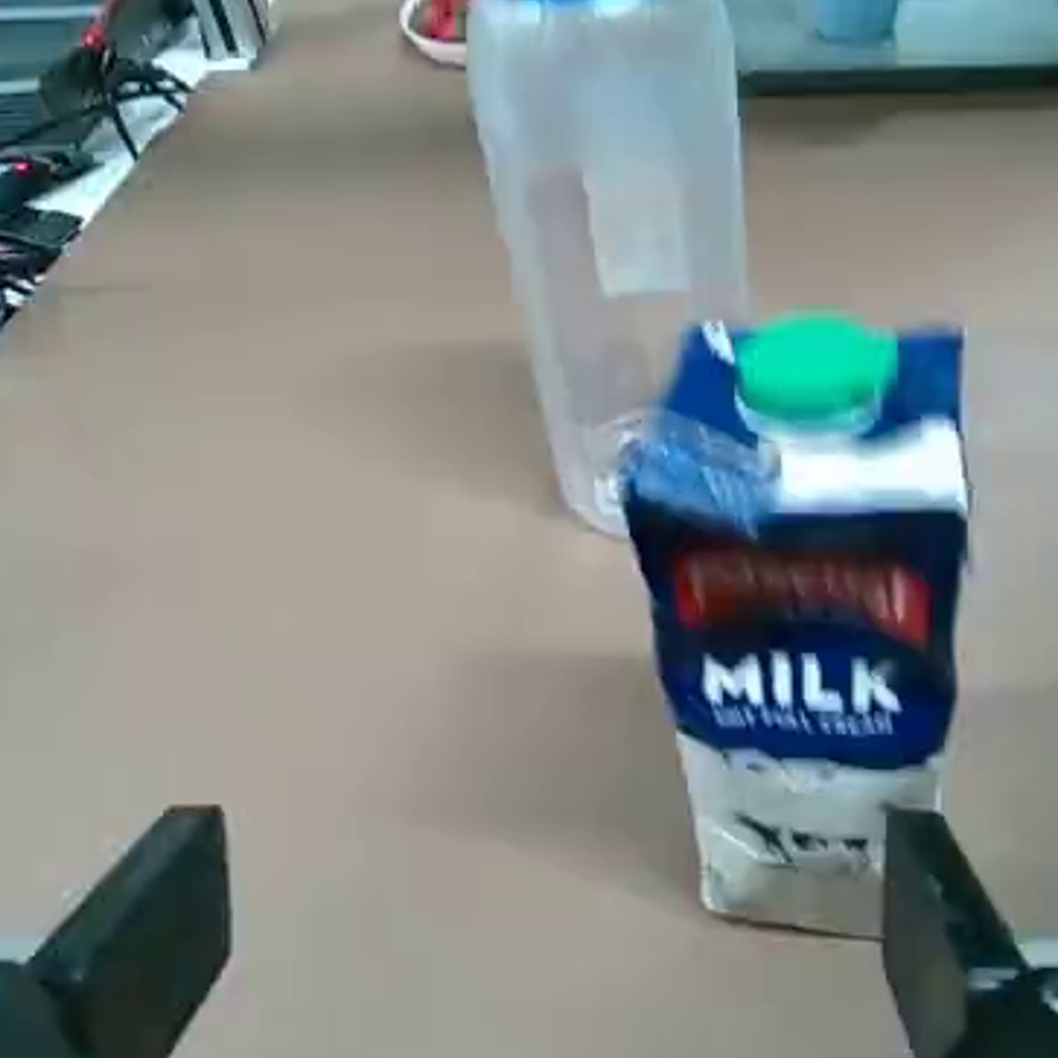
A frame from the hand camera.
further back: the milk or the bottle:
the bottle
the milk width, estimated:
7.0 cm
